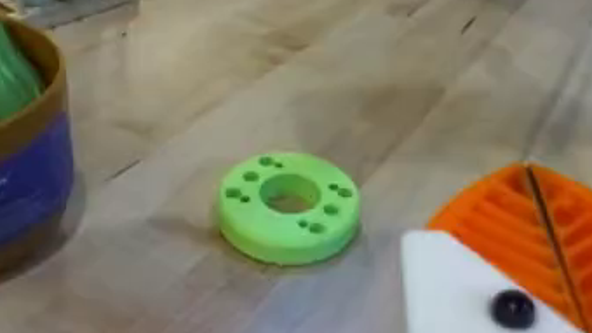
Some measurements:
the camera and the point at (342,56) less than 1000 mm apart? Yes
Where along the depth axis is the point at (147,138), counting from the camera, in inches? Looks like 18.3 in.
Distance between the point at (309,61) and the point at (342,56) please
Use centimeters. Roughly 3.5 cm in a straight line.
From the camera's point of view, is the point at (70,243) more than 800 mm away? No
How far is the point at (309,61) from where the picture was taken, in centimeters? The camera is 57.5 cm from the point at (309,61).
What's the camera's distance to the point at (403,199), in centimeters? That's 43.5 cm.
